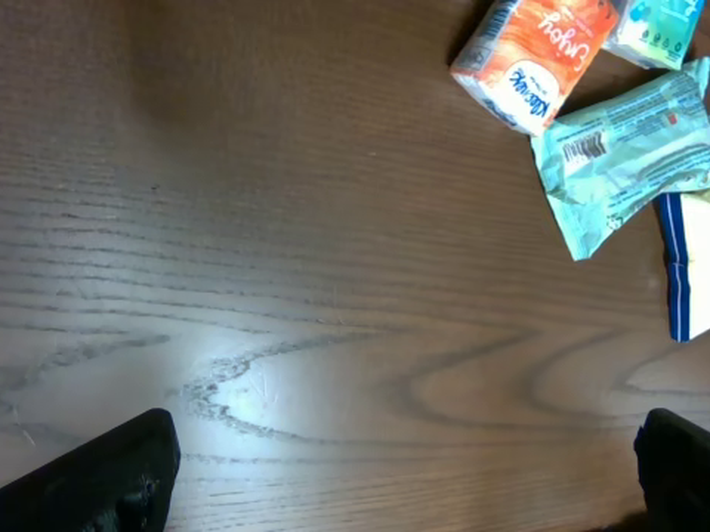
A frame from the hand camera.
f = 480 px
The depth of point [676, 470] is 7.6 cm.
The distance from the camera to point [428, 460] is 31.8 cm.
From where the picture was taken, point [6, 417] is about 22.9 cm away.
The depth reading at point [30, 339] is 22.1 cm.
